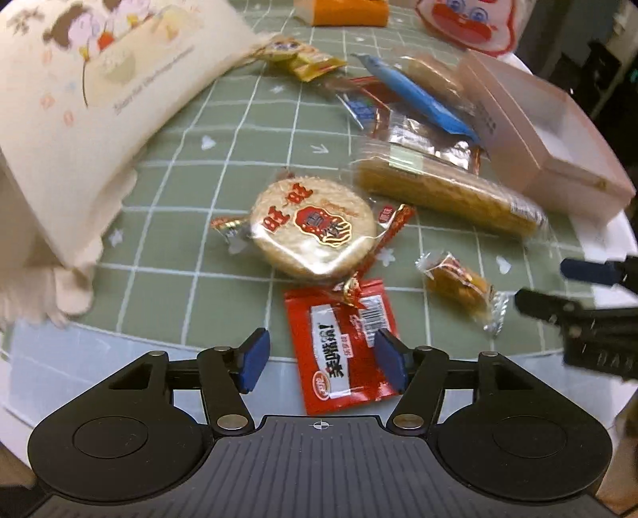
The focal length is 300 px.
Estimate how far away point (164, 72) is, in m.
0.21
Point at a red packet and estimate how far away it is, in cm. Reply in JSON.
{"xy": [333, 335], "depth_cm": 16.7}
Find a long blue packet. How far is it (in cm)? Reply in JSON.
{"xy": [413, 94], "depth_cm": 22.8}
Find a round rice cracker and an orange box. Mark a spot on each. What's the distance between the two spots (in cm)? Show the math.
Round rice cracker: pixel (329, 231), depth ≈ 17.7 cm
Orange box: pixel (371, 13), depth ≈ 38.2 cm
Difference in the image plane ≈ 42.9 cm
Depth difference = 38.2 - 17.7 = 20.5 cm
Straight-line distance = sqrt(difference in the image plane^2 + depth difference^2) = sqrt(42.9^2 + 20.5^2) = 47.5 cm
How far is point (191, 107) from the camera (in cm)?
26.0
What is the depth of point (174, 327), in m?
0.17
